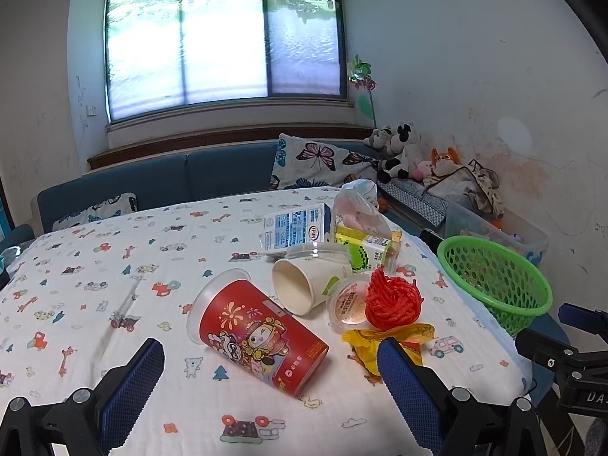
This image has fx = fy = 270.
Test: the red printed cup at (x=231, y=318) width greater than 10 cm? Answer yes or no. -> No
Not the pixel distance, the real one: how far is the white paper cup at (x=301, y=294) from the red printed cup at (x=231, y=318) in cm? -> 14.1 cm
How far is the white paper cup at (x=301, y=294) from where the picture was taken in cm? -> 34.4 cm
